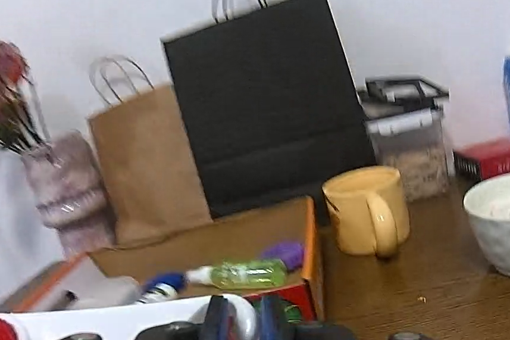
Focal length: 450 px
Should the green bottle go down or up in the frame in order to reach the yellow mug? Up.
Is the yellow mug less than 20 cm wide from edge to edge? Yes.
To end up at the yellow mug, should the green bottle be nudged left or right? Right.
